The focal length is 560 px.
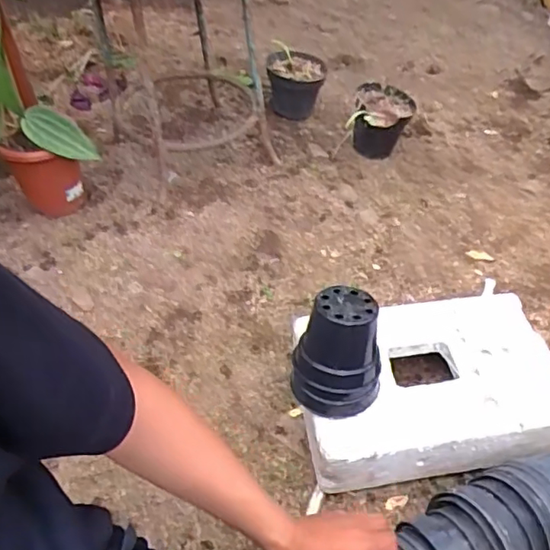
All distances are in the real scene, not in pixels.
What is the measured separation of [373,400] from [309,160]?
2.369 ft

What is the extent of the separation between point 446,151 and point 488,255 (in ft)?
1.31

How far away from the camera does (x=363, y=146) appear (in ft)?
4.50

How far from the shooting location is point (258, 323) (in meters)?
1.05

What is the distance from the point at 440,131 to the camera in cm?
152.6

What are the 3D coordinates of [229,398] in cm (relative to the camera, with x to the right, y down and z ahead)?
(-7.3, 21.0, 93.8)

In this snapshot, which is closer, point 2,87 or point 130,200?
point 2,87

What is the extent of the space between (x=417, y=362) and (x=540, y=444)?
25.1 centimetres

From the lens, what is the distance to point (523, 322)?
891 millimetres

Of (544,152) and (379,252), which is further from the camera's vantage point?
(544,152)

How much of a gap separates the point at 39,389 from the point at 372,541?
0.40 meters

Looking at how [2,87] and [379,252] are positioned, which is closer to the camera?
[2,87]

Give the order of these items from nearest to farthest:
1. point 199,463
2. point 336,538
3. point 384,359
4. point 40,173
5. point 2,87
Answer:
point 199,463 → point 336,538 → point 384,359 → point 2,87 → point 40,173

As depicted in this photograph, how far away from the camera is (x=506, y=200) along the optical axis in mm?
1317

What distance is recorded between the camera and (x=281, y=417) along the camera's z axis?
903mm

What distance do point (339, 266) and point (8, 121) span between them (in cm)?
64.1

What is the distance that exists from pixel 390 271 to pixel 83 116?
35.47 inches

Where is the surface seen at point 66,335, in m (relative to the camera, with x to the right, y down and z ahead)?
(-0.126, 0.039, 0.361)

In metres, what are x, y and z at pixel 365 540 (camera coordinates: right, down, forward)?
(0.093, 0.277, 0.547)

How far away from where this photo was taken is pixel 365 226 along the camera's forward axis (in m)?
1.21

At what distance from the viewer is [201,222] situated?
119.6 cm

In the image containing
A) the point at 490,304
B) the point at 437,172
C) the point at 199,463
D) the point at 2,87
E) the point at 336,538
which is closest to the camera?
the point at 199,463

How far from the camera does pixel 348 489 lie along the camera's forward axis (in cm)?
77.9
